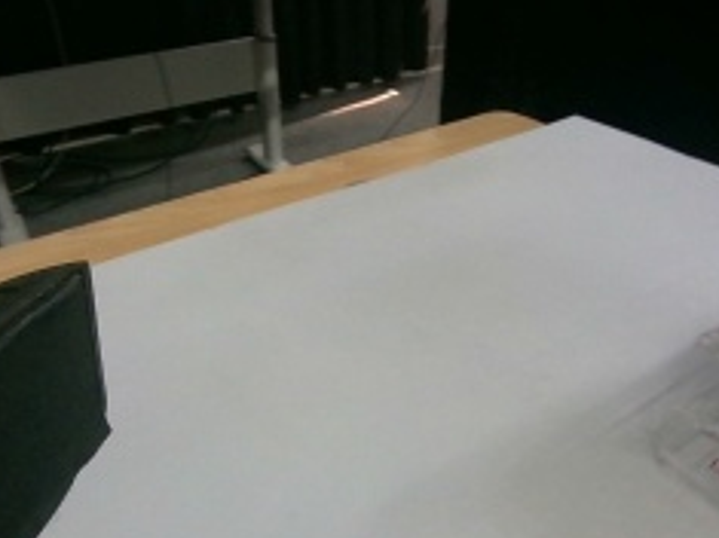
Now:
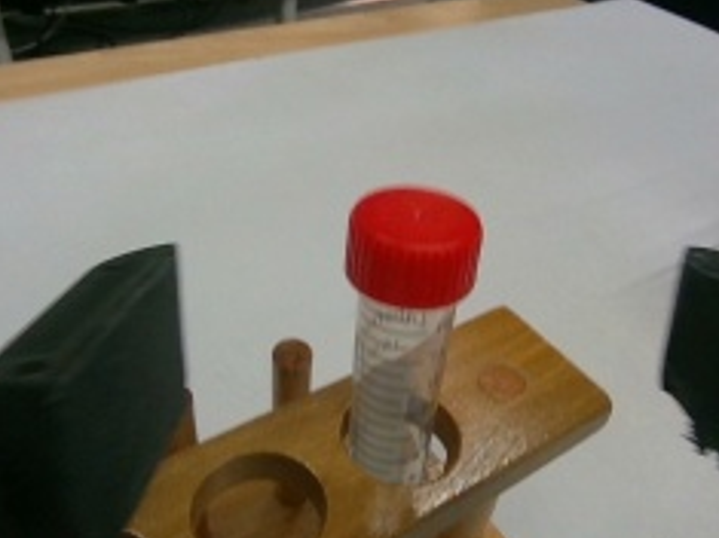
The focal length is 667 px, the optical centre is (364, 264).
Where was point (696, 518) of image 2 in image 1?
out of view
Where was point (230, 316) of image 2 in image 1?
[178, 530]
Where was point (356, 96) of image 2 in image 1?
[311, 259]
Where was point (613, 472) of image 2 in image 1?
out of view
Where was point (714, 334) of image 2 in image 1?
on the gripper
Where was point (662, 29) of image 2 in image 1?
[610, 147]
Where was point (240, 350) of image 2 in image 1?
out of view
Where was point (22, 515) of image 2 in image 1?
on the gripper
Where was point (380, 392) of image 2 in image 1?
out of view
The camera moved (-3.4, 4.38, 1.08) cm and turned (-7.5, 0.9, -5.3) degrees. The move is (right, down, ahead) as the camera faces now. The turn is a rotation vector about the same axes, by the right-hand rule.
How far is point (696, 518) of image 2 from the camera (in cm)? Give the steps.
Match in image 1: out of view, so can't triangulate
Estimated depth ≈ 21.6 cm
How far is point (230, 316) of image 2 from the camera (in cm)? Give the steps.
Match in image 1: (178, 530)
Lens distortion: small
Without the rotation = (178, 530) rotated by (7.5, -0.9, 5.3) degrees = (155, 417)
Disparity in y = 417 - 316 = 101 px
Pixels from centre = 417 - 264 = 153 px
Depth = (focal length · move down - pixels from centre · move ahead) / disparity = (667 · 4.38 - 153 · 1.08) / 101 = (2921.46 - 165.24) / 101 = 2756.22 / 101 = 27.3 cm
